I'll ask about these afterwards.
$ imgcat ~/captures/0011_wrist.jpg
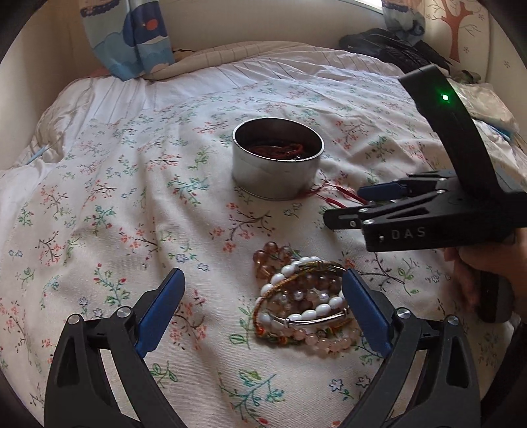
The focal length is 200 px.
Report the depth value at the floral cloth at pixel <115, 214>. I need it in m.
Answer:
0.193 m
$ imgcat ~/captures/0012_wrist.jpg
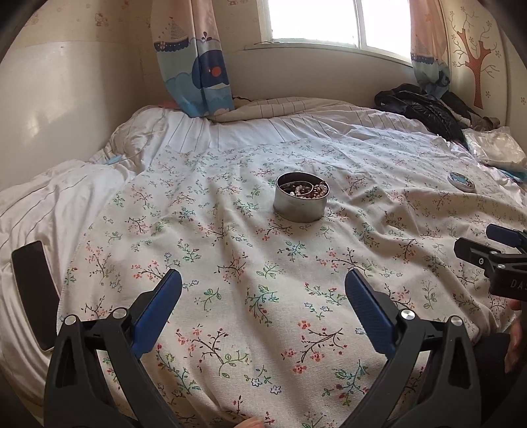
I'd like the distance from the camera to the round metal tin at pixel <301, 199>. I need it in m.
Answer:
0.322 m
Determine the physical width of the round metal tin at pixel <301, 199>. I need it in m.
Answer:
0.091 m
